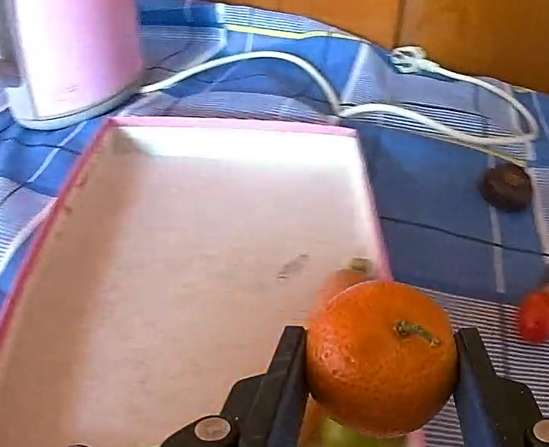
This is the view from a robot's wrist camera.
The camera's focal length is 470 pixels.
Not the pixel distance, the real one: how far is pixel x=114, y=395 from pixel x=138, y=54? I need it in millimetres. Close to 320 mm.
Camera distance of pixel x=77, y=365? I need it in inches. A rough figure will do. 8 in.
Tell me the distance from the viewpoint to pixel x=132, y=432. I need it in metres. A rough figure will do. About 0.19 m.
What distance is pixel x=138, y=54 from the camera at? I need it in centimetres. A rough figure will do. Roughly 41 cm from the viewpoint.
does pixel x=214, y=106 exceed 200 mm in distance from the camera yes
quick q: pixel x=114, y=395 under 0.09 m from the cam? no
